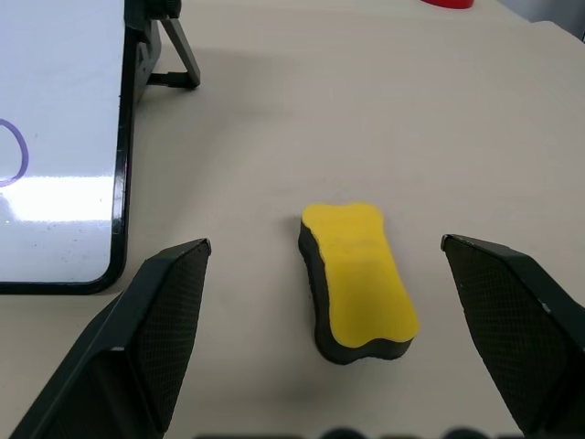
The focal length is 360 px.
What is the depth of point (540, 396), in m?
0.06
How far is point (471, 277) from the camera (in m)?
0.09
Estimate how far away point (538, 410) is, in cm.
6.5
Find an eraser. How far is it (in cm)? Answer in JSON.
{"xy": [356, 282], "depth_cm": 14.5}
